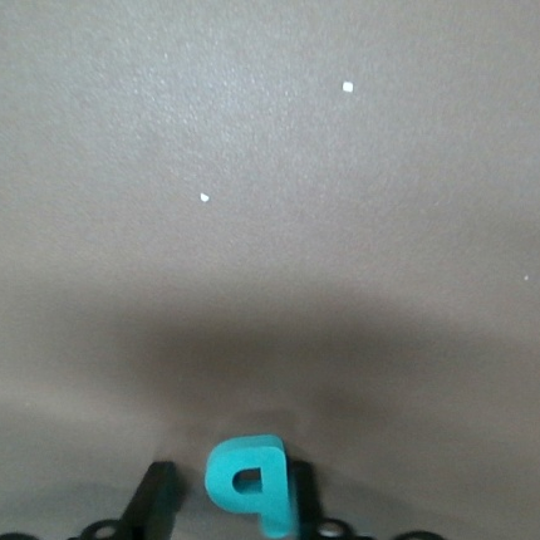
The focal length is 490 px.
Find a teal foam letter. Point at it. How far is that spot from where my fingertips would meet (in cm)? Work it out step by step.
Where the fingertips would meet: pixel (230, 490), depth ≈ 16.4 cm
Teal foam letter: pixel (264, 496), depth ≈ 14.8 cm
Ahead = object depth − fingertip depth = 14.8 − 16.4 = -1.6 cm
Right of the fingertips ≈ 1.1 cm
Down from the fingertips ≈ -0.4 cm
Total distance = √(ahead² + right² + down²) = √((-1.6)² + 1.1² + (-0.4)²) = 2.0 cm
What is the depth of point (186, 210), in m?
0.139
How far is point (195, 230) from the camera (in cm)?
14.0
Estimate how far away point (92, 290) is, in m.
0.143
